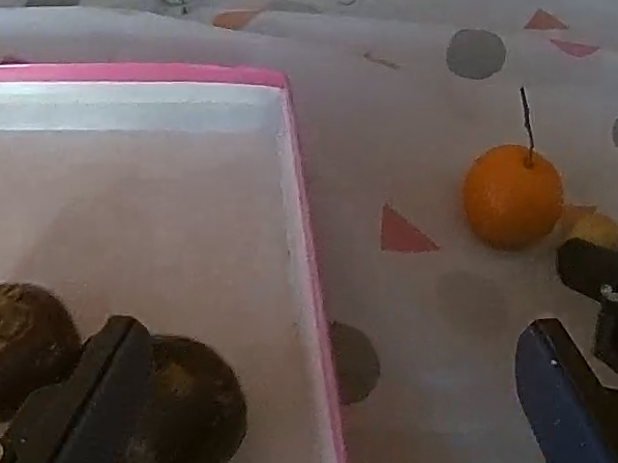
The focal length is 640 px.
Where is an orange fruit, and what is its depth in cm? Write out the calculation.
Location: (512, 192)
Opposite edges: (512, 144), (512, 249)
Size in the image = 249 − 144 = 105 px
Real size ≈ 4.0 cm
Depth = focal length × real size / size in the image = 640 × 4.0 / 105 = 24.4 cm
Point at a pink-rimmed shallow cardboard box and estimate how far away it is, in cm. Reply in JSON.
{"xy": [144, 192], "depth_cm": 22.7}
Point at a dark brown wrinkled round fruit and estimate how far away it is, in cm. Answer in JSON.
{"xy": [12, 341], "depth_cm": 15.3}
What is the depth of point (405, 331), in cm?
20.7
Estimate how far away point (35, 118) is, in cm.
23.0
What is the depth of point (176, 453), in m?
0.14
